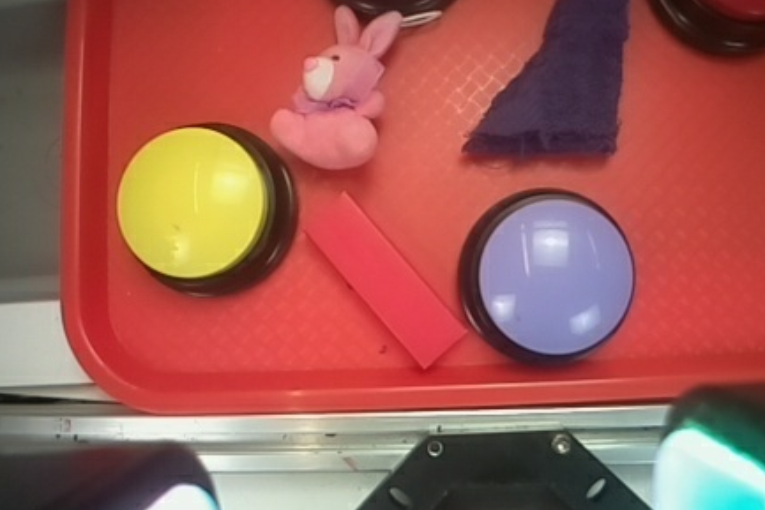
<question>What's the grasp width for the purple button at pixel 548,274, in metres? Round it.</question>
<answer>0.08 m.</answer>
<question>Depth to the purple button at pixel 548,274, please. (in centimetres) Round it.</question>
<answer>26 cm.</answer>
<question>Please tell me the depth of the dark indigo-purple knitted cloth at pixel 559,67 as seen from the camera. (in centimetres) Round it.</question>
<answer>29 cm.</answer>
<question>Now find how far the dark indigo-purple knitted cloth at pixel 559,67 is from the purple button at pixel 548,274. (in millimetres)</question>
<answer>105 mm.</answer>
